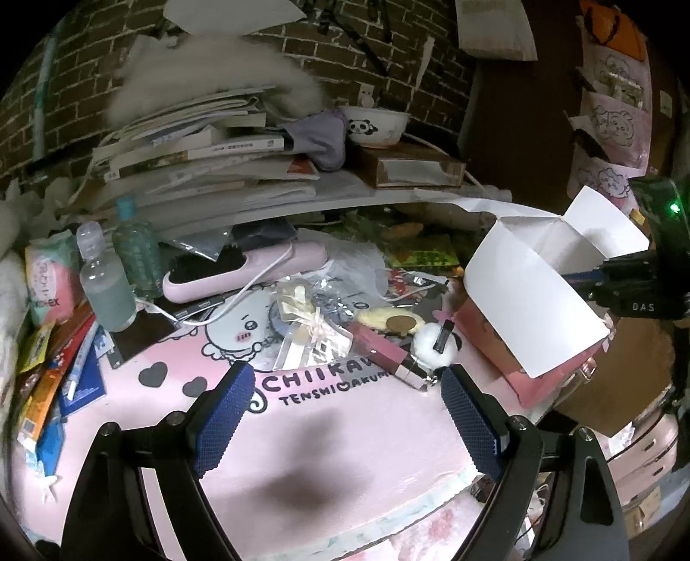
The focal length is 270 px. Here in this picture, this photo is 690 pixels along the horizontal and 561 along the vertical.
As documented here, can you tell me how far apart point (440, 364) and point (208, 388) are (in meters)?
0.20

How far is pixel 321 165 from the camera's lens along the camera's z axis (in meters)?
0.36

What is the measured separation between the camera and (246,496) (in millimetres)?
126

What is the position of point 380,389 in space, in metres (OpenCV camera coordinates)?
(0.030, 0.081, 0.212)

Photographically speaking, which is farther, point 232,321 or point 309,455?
point 232,321

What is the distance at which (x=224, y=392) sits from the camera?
0.09 metres

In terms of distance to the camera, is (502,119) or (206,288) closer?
(206,288)

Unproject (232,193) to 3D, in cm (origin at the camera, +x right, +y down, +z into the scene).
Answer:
(-12.7, -11.3, 26.5)

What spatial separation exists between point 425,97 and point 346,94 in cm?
24.7

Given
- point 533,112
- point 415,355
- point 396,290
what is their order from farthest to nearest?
point 533,112 → point 396,290 → point 415,355

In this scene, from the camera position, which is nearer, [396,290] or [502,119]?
[396,290]

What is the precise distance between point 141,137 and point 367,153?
0.30m

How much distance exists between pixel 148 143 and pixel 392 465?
1.358 feet

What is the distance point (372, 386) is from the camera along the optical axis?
0.21 meters

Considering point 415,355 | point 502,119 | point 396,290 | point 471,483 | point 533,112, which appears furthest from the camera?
point 502,119

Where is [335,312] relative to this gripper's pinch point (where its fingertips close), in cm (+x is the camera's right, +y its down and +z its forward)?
(-0.9, -1.6, 14.6)

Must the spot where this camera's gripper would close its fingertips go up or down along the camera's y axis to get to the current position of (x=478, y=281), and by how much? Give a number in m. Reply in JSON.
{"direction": "up", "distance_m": 0.047}

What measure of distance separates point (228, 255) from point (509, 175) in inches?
27.33

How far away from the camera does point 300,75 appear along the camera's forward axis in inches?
13.23

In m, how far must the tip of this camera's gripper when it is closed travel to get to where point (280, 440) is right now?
0.09

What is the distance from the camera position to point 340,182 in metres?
0.33

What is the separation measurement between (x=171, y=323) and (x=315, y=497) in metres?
0.20

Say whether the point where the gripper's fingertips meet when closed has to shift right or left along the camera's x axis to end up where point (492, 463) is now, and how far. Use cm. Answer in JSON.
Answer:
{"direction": "right", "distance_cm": 4.6}

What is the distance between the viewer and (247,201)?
0.27 meters

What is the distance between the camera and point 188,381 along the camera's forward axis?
0.18 m

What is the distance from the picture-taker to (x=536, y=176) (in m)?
0.48

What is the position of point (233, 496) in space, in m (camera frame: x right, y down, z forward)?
(-0.072, 0.130, 0.123)
